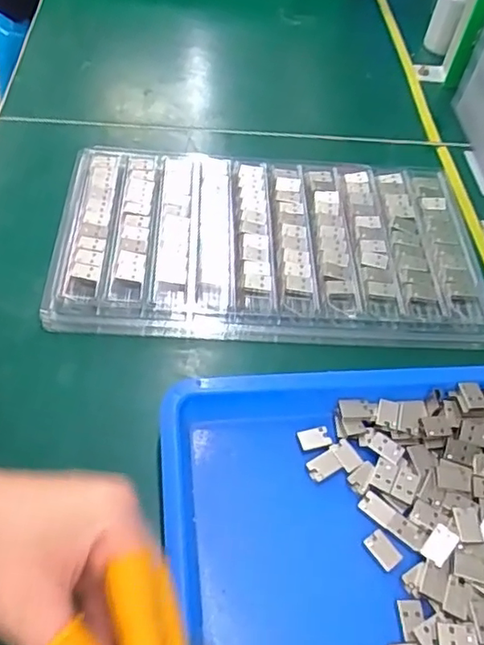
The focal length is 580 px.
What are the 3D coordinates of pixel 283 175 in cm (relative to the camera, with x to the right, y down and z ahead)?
(3.2, -11.6, 45.5)

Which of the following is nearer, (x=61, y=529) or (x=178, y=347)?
(x=61, y=529)

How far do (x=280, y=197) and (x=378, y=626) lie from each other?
0.948 ft

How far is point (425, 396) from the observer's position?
0.347 metres

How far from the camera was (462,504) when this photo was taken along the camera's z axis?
1.024ft

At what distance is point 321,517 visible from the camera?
1.023 feet

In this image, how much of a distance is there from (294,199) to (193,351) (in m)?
0.148

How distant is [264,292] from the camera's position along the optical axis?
38.6 centimetres

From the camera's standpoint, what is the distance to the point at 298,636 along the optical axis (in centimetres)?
27.7

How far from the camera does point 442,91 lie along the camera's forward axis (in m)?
0.583

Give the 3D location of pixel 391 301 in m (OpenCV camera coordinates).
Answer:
(0.101, -0.014, 0.396)

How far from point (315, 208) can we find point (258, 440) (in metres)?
0.188

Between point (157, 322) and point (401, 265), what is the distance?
175 mm

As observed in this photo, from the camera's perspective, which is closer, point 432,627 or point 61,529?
point 61,529

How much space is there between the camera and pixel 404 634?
279 mm

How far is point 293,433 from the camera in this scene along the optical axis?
0.337 meters

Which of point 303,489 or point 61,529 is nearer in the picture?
point 61,529

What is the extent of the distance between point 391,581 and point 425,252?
22.5 centimetres

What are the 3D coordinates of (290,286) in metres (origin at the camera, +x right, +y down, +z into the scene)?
(0.032, -0.024, 0.389)

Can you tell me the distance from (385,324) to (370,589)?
0.162 metres

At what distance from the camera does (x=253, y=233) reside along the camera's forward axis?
0.413 m

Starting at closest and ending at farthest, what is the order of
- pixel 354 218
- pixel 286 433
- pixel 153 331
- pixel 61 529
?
pixel 61 529
pixel 286 433
pixel 153 331
pixel 354 218

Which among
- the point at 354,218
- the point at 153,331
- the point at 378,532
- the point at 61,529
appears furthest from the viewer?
the point at 354,218
